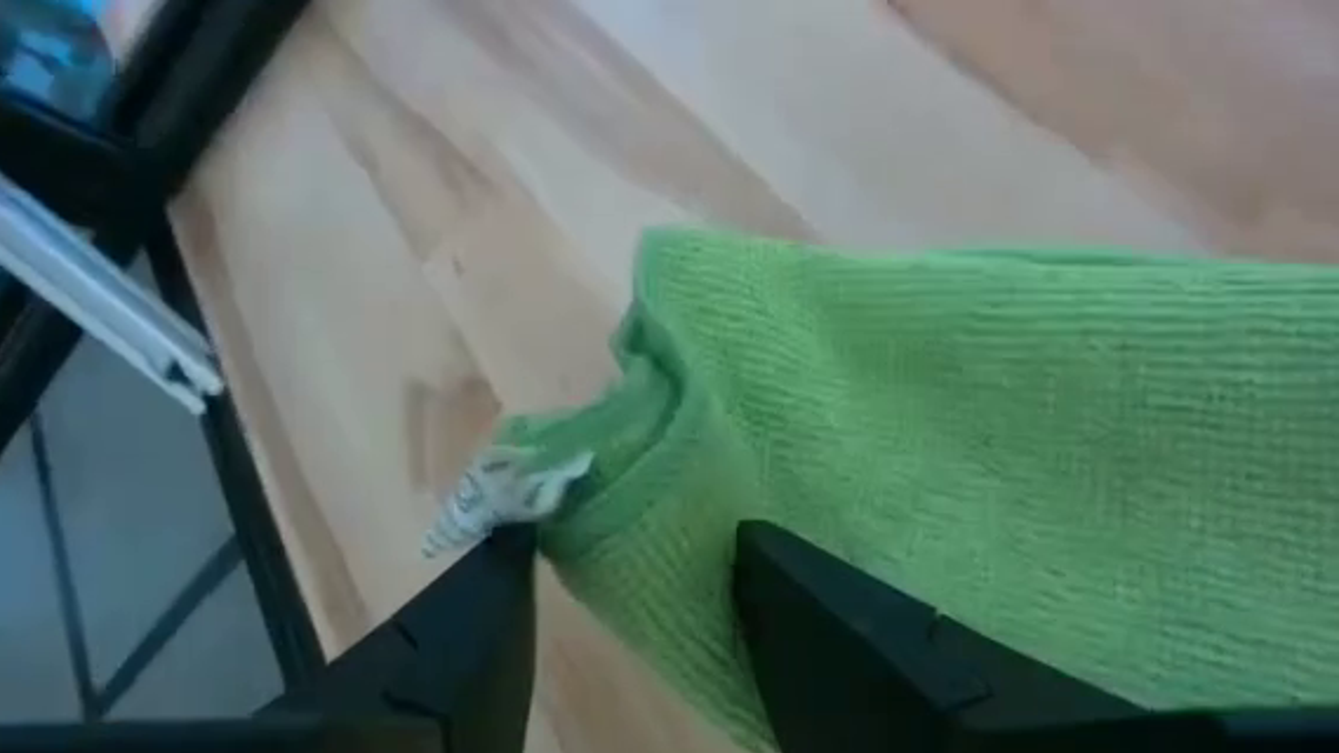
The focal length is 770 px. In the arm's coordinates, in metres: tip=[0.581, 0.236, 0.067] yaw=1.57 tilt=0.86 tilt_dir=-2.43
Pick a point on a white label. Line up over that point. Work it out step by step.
White label: at (518, 485)
Going straight down, the gripper lands at: (659, 554)
Offset right in the image ≈ -0.011 m
Offset up in the image ≈ 0.008 m
Image right, in the arm's axes = (cos(yaw), sin(yaw)) = (cos(1.57), sin(1.57)) = (0.001, 1.000)
Image up, in the arm's axes = (-sin(yaw), cos(yaw)) = (-1.000, 0.001)
Move = offset right × image right + offset up × image up = -0.011 × (0.001, 1.000) + 0.008 × (-1.000, 0.001) = (-0.008, -0.011) m
Goal = tip + move = (0.581, 0.236) + (-0.008, -0.011) = (0.573, 0.225) m
Length of the move = √((-0.008)² + (-0.011)²) = 0.014 m
Lined up before the move (within 0.02 m)? 0.014 < 0.02, so yes
